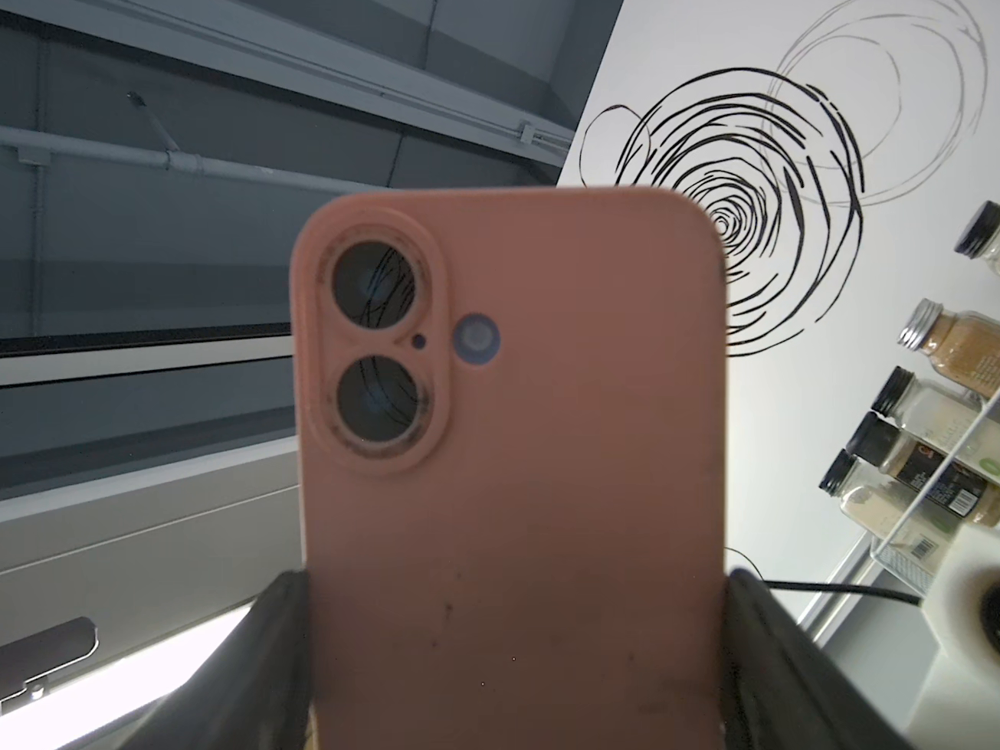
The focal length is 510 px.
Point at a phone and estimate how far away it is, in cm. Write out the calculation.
Location: (509, 483)
Opposite edges: (301, 476), (724, 476)
Size in the image = 724 - 301 = 423 px
True size ~ 6.9 cm
Distance from the camera = focal length * true size / size in the image = 510 * 6.9 / 423 = 8.3 cm
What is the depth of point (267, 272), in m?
2.642
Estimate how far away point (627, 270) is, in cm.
8.1
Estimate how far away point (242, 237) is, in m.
2.487
